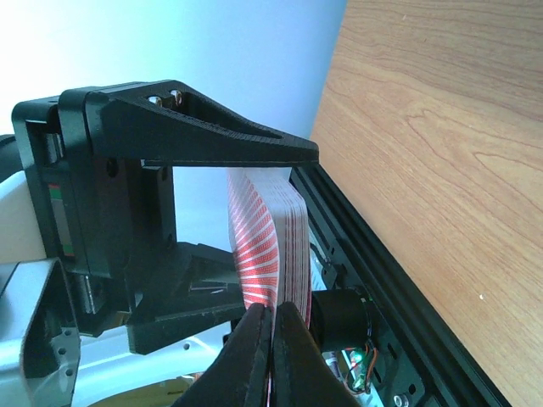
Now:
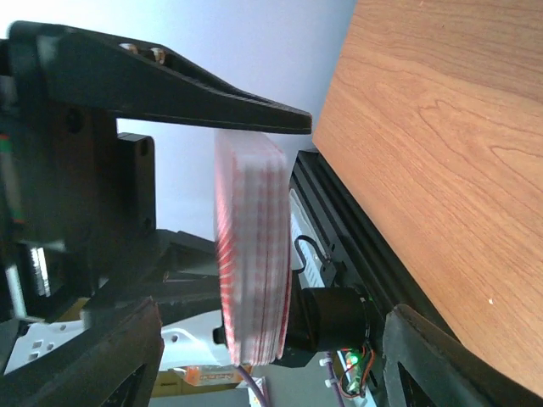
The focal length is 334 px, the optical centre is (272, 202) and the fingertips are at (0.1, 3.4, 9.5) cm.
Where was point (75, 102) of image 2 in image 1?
[116, 156]
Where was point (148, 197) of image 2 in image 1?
[169, 215]
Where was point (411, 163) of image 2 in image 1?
[402, 168]
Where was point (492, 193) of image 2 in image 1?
[477, 196]
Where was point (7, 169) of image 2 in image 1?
[57, 212]
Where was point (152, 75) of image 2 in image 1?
[180, 129]
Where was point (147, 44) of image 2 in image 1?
[166, 86]
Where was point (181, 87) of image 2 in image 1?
[205, 136]
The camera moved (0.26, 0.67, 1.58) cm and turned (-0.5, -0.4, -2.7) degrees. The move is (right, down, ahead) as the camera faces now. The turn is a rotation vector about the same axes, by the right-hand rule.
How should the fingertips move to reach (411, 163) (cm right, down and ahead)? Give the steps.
Match in image 1: (402, 168)
Lens distortion: small
With the camera's turn undone = (402, 168) rotated by (0.5, 0.4, 2.7) degrees = (406, 171)
Parallax in y = 171 - 163 = 8 px, too small to triangulate
Depth by eye ≈ 29.6 cm
Right of the camera ≈ 12.4 cm
Down from the camera ≈ -3.6 cm
From the fingertips = (right, down, depth) - fingertips = (12.4, -3.6, 29.6) - (0.1, 3.4, 9.5) = (12.3, -7.0, 20.1) cm
Would closing now pinch that exact spot? no
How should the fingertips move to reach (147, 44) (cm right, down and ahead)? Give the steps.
Match in image 1: (166, 86)
Lens distortion: small
With the camera's turn undone = (166, 86) rotated by (0.5, 0.4, 2.7) degrees = (174, 78)
Parallax in y = 78 - 44 = 34 px
Pixels from centre = 78 - 202 = -124 px
Depth = (focal length · move down - pixels from centre · move ahead) / parallax = (334 · 0.67 - (-124) · 1.58) / 34 = (223.78 - (-195.92)) / 34 = 419.7 / 34 = 12.3 cm
Right of the camera = (x - centre x) · depth / focal length = (147 - 272) · 12.3 / 334 = -4.6 cm
Down from the camera = (y - centre y) · depth / focal length = (44 - 202) · 12.3 / 334 = -5.8 cm
From the fingertips = (right, down, depth) - fingertips = (-4.6, -5.8, 12.3) - (0.1, 3.4, 9.5) = (-4.7, -9.2, 2.8) cm
Would closing now pinch that exact spot? no
